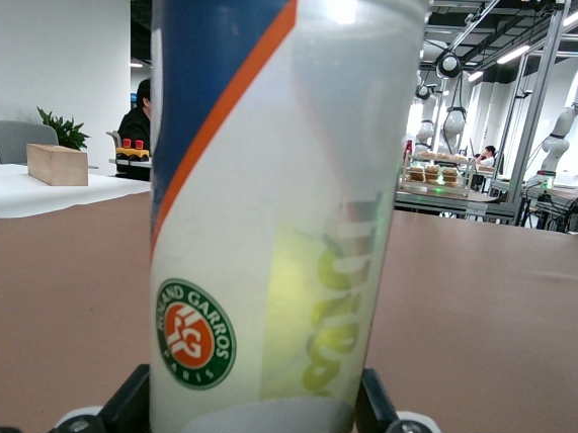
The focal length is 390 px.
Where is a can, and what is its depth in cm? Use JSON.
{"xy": [281, 96], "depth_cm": 8.3}
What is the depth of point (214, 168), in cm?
9.0
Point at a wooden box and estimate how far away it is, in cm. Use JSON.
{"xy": [54, 164], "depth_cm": 103.9}
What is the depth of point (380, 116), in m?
0.092
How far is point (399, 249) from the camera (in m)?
0.716
